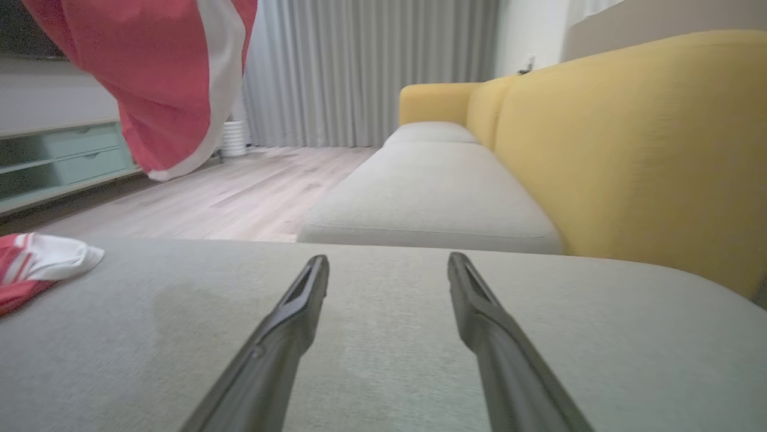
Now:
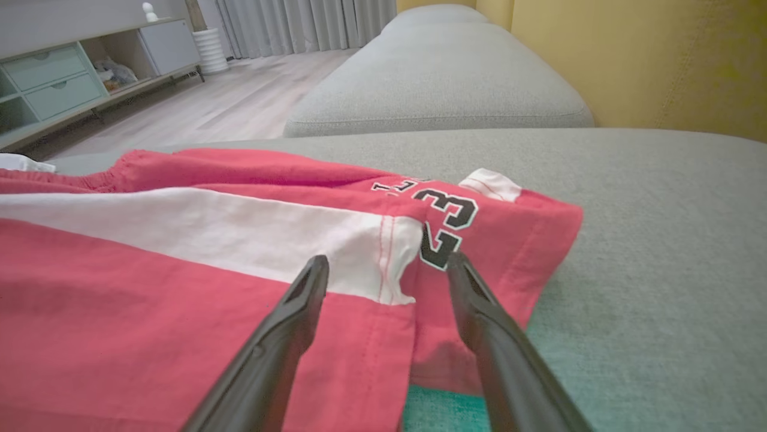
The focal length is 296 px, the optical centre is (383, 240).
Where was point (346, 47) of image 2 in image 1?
[353, 145]
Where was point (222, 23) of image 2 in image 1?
[247, 116]
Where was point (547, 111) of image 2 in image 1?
[522, 234]
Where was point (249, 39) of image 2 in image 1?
[268, 131]
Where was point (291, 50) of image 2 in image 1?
[304, 144]
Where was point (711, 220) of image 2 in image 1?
[636, 351]
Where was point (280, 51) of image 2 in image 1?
[295, 143]
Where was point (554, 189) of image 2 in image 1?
[520, 318]
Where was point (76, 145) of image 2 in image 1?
[91, 209]
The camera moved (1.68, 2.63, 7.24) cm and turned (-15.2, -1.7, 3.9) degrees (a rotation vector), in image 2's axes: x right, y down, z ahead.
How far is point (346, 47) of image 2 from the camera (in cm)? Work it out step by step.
In image 1: (353, 145)
Lens distortion: small
Corrected for the turn = (353, 145) rotated by (15.2, 1.7, -3.9) degrees = (348, 51)
Shift in y = 51 − 47 = 4 px, too small to triangulate
Depth by eye ≈ 314.2 cm
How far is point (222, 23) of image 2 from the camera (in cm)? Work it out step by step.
In image 1: (247, 116)
Lens distortion: small
Corrected for the turn = (247, 116) rotated by (15.2, 1.7, -3.9) degrees = (224, 24)
Shift in x = 224 − 222 = 2 px, too small to triangulate
Depth by eye ≈ 312.8 cm
